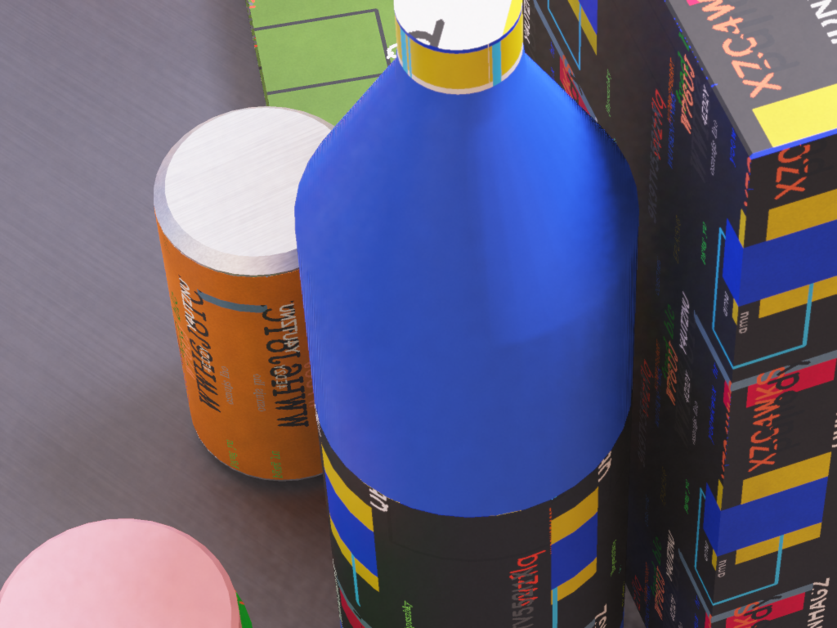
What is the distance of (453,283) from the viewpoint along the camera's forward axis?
72.0 cm

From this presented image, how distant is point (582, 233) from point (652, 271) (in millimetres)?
79

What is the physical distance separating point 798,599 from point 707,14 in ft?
0.731

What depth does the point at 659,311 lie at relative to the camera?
0.809m

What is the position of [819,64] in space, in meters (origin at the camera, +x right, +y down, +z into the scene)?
(0.095, -0.059, 0.700)

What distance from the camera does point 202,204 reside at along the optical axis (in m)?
0.898

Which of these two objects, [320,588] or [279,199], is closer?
[279,199]

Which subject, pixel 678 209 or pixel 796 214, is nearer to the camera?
pixel 796 214

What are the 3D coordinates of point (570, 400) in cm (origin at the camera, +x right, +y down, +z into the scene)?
(3.9, 2.2, 76.0)

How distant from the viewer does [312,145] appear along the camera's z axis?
2.987 ft

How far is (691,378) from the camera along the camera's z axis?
79.7cm

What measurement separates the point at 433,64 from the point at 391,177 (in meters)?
0.038

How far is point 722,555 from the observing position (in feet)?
2.718

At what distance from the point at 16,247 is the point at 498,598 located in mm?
294

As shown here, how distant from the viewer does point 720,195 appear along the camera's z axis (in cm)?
71.8

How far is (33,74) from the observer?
3.586ft

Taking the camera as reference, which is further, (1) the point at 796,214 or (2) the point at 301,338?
(2) the point at 301,338
